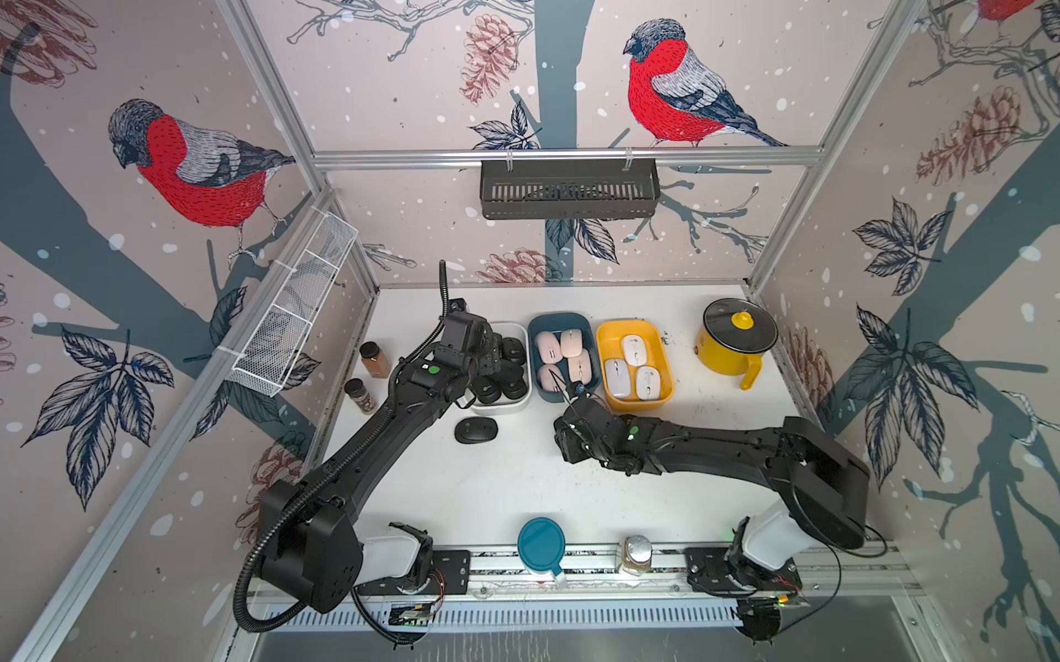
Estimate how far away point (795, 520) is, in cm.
46.8
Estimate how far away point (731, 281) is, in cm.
127.4
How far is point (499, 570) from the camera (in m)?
0.76
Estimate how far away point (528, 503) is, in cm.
83.8
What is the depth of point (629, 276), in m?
1.26
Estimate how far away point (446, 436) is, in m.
0.92
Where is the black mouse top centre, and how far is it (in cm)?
(513, 386), 97.2 cm
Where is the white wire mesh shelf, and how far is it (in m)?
(265, 363), 0.733 m
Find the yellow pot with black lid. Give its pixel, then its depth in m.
(732, 336), 0.960 m
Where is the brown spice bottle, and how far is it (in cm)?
(378, 363), 97.8 cm
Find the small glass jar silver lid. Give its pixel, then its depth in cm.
(637, 550), 67.4 cm
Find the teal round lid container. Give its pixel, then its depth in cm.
(541, 540), 71.5 cm
